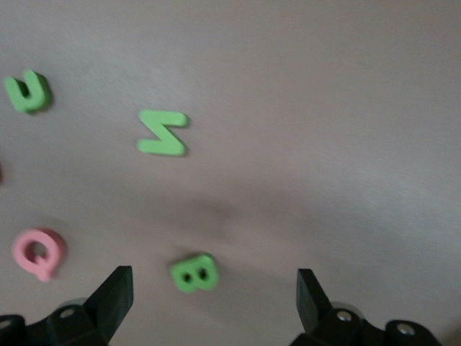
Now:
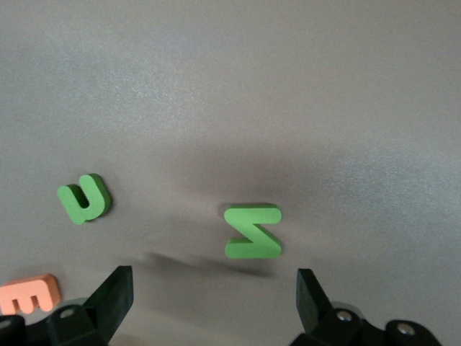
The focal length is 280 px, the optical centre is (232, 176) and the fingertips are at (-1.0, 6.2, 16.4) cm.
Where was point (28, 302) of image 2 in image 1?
out of view
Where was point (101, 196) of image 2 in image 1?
[43, 92]
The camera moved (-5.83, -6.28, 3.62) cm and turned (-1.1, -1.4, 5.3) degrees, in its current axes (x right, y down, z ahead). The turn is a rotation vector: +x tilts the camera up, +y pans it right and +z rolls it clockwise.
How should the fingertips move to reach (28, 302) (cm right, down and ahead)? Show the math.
Same point in image 1: out of view, so can't triangulate
Depth ≈ 16.6 cm
Right of the camera ≈ -12.2 cm
Down from the camera ≈ 7.6 cm
From the fingertips = (right, down, depth) - fingertips = (-12.2, 7.6, 16.6) - (-1.0, 6.2, 16.4) = (-11.2, 1.4, 0.2) cm
Between the fingers? no
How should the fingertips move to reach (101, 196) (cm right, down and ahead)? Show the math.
Same point in image 1: (43, 92)
Lens distortion: small
Corrected for the turn = (43, 92) rotated by (1.1, 1.4, -5.3) degrees = (45, 105)
Parallax in y = 105 - 196 = -91 px
Pixels from centre = 105 - 176 = -71 px
Depth = (focal length × move down - pixels from centre × move ahead) / parallax = (280 × (-6.28) - (-71) × 3.62) / (-91) = (-1758.4 - (-257.02)) / (-91) = -1501.38 / (-91) = 16.5 cm
Right of the camera = (x - centre x) × depth / focal length = (101 - 232) × 16.5 / 280 = -7.7 cm
Down from the camera = (y - centre y) × depth / focal length = (196 - 176) × 16.5 / 280 = 1.2 cm
From the fingertips = (right, down, depth) - fingertips = (-7.7, 1.2, 16.5) - (-1.0, 6.2, 16.4) = (-6.7, -5.0, 0.1) cm
Between the fingers? no
